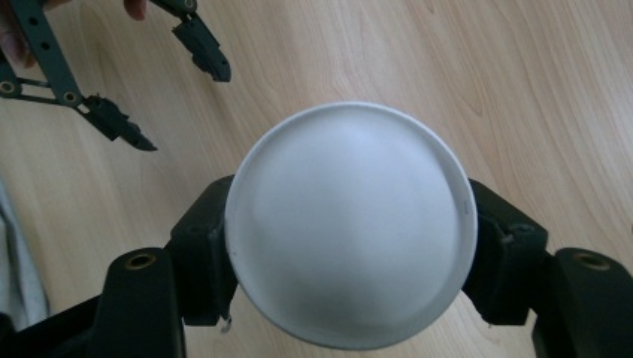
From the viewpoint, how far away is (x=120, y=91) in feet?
0.941

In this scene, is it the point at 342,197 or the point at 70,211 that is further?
the point at 70,211

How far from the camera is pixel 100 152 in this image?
28.7 cm

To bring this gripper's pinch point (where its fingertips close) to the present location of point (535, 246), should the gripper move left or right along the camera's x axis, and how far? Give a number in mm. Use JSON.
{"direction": "right", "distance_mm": 38}

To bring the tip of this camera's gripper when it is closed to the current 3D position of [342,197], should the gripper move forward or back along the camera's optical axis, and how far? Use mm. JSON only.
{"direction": "back", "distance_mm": 35}

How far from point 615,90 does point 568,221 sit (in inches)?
4.71

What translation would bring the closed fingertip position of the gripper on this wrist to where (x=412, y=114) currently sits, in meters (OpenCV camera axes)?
(0.075, -0.062, 0.167)

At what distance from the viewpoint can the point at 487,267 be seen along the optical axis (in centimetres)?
7.5

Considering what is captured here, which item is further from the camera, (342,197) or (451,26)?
(451,26)

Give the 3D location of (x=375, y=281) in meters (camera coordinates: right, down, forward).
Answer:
(0.014, 0.024, 0.076)

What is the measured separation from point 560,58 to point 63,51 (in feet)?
1.434

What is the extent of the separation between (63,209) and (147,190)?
7.8 cm

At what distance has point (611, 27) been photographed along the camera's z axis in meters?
0.276

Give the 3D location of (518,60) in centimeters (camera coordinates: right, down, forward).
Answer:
(17.5, -10.2, 27.8)

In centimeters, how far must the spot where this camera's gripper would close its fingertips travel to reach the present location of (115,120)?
13.6

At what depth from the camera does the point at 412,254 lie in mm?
76

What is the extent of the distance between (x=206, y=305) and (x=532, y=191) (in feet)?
0.962

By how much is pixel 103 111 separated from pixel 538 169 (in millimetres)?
321

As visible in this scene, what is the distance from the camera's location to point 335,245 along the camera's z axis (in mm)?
77

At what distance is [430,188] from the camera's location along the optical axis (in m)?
0.076

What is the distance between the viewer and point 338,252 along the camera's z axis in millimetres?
77

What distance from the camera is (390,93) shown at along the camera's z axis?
28.0 centimetres

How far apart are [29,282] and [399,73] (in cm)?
37.3

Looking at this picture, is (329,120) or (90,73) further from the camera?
(90,73)

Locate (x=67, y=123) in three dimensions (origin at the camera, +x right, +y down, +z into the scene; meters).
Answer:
(-0.221, -0.050, 0.288)
